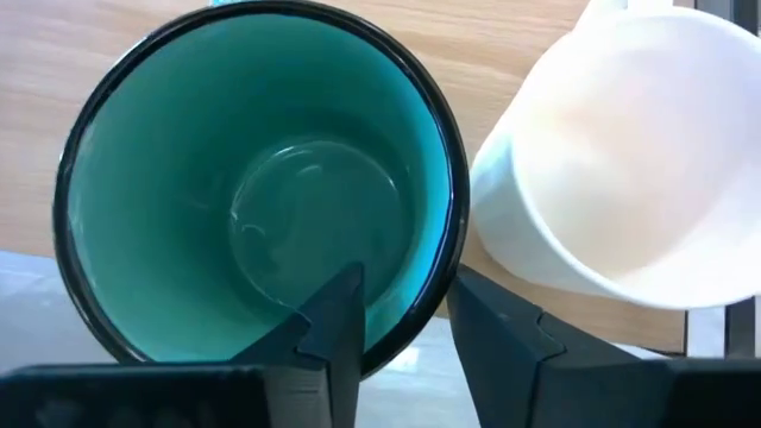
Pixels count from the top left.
need to line the fingers up with the teal mug near column 263, row 189, which way, left or right?

Left

How far must you still advance to be level with the teal mug near column 263, row 189 (meters)?

Approx. 0.055 meters

